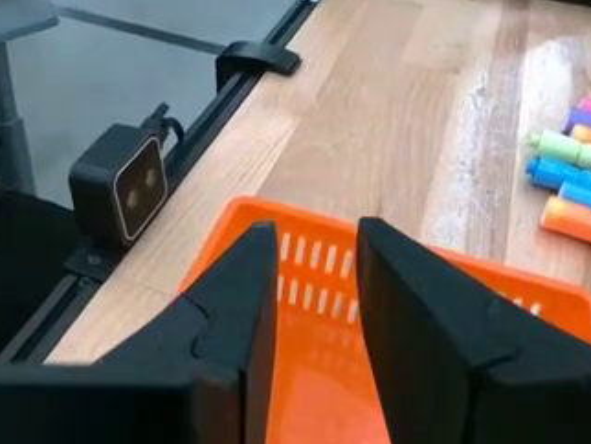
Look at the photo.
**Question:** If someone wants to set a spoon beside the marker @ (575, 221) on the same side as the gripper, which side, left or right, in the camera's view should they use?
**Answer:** Left

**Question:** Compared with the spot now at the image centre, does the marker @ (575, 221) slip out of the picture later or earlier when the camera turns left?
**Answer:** Earlier

